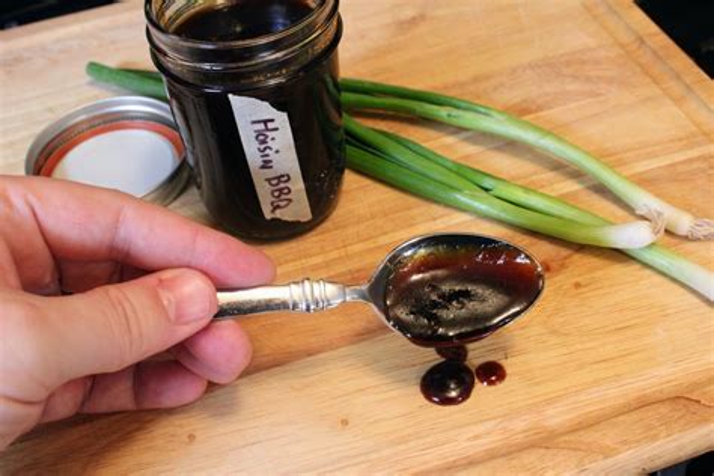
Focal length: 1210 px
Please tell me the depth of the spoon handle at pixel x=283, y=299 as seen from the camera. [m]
0.423
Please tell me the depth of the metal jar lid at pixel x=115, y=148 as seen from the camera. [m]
0.548
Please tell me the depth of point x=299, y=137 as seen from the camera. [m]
0.463
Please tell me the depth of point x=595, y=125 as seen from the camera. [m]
0.526
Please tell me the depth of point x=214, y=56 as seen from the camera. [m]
0.432
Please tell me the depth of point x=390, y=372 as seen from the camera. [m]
0.447
